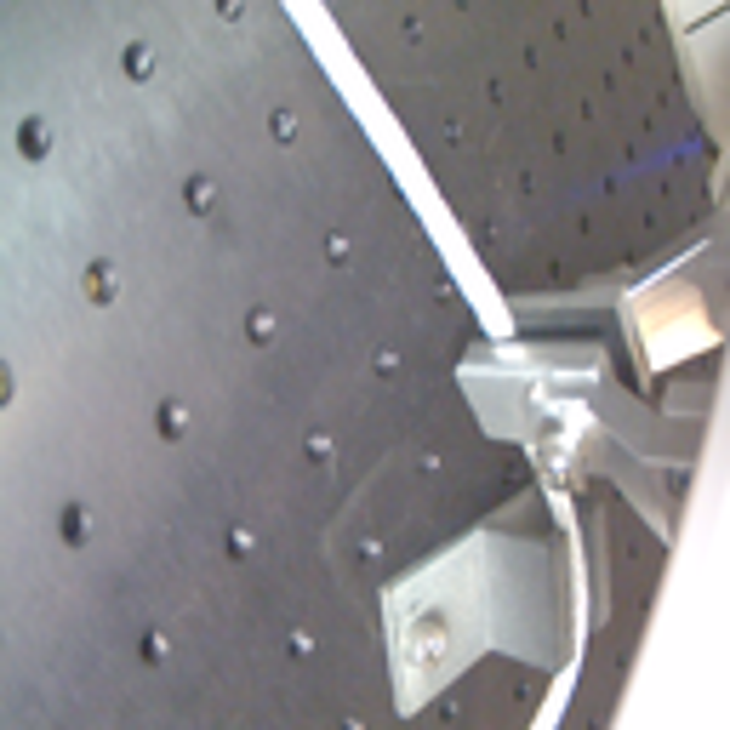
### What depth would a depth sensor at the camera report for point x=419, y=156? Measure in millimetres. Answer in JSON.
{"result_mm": 157}

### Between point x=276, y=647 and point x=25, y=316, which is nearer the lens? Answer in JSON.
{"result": "point x=25, y=316"}

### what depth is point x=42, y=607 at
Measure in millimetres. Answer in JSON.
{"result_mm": 100}

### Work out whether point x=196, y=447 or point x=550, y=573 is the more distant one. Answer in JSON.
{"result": "point x=550, y=573"}

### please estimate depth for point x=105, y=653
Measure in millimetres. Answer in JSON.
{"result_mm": 106}

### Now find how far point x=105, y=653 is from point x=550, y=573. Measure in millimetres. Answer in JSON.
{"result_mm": 108}

